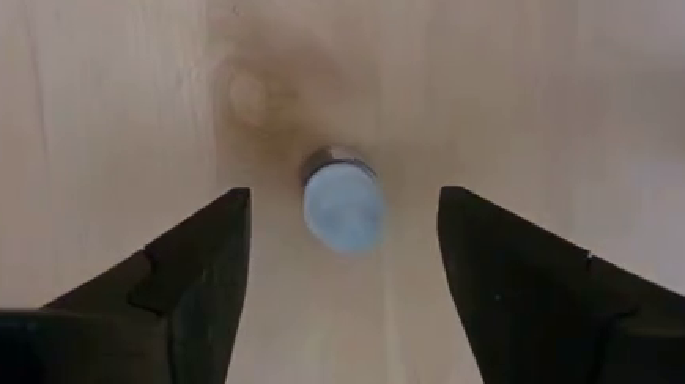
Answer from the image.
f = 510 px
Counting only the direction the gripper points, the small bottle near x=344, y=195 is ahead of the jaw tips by 0.5 cm.
